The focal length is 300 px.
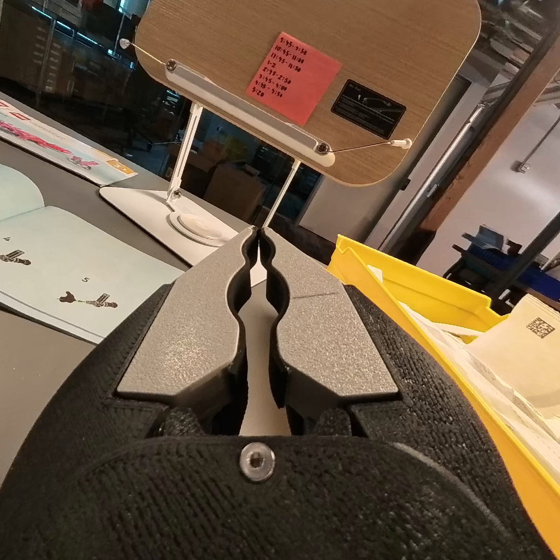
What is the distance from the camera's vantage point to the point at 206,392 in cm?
6.9

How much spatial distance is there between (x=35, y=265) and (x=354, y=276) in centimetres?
24.1

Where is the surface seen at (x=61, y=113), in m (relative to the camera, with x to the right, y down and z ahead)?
(-2.337, -1.793, 2.864)

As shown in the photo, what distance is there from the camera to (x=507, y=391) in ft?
0.790

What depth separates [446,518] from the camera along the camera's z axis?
49mm

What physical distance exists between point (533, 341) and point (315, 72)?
31.5cm

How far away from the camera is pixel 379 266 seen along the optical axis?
1.068 feet

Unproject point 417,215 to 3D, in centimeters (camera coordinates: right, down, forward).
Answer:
(125.5, -62.0, 278.6)

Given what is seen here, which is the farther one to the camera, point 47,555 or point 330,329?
point 330,329

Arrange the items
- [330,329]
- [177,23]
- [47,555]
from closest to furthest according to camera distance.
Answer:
[47,555] → [330,329] → [177,23]

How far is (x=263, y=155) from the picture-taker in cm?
394.1

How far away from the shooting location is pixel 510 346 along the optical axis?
24.0cm

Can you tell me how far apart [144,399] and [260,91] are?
1.127 feet

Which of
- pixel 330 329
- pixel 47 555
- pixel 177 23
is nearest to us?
pixel 47 555

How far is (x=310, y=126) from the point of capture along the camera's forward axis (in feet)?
1.032

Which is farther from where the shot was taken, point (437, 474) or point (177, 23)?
point (177, 23)

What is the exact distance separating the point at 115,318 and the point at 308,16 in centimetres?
36.4

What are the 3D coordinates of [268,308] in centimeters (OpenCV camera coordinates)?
(-1.4, 2.8, 32.3)

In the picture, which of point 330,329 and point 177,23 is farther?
point 177,23

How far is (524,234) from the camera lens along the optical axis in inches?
181.51

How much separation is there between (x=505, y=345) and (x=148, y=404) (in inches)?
10.59

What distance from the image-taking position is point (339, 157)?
1.034 ft

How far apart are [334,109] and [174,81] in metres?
0.182
